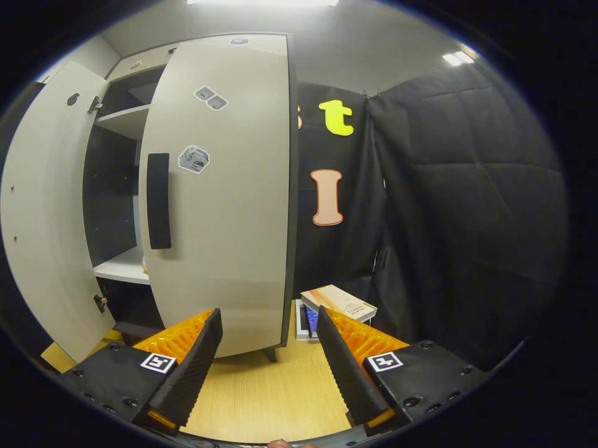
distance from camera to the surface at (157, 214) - 22.3 cm
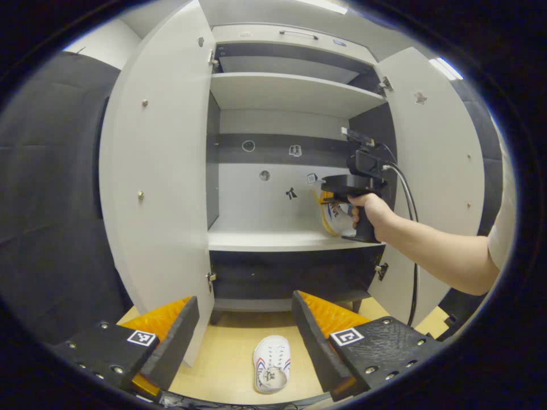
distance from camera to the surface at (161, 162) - 17.7 cm
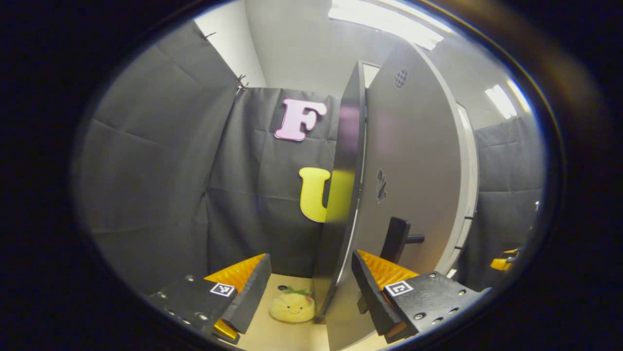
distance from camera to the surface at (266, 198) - 90.6 cm
